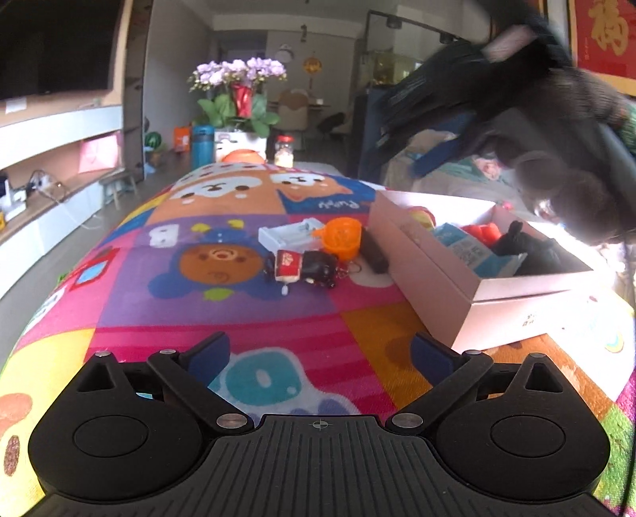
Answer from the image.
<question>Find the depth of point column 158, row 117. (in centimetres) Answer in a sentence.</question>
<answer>From where the picture was taken, point column 158, row 117 is about 270.4 cm away.</answer>
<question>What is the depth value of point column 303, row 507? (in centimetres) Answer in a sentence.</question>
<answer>The camera sees point column 303, row 507 at a depth of 3.6 cm.</answer>
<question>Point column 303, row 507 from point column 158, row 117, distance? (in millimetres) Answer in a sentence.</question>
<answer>Point column 158, row 117 lies at a distance from point column 303, row 507 of about 3621 mm.</answer>
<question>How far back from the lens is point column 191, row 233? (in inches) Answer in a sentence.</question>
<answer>From the lens, point column 191, row 233 is about 12.6 in away.</answer>
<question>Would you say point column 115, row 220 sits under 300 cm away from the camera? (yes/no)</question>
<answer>yes</answer>
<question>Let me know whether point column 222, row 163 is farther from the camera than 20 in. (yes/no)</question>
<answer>yes</answer>
